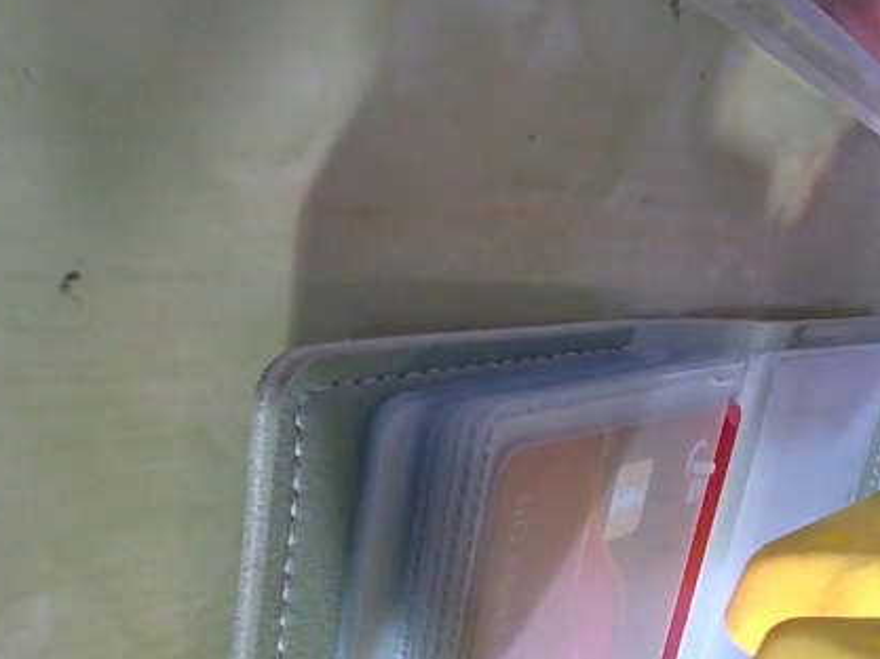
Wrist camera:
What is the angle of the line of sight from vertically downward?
Roughly 43 deg
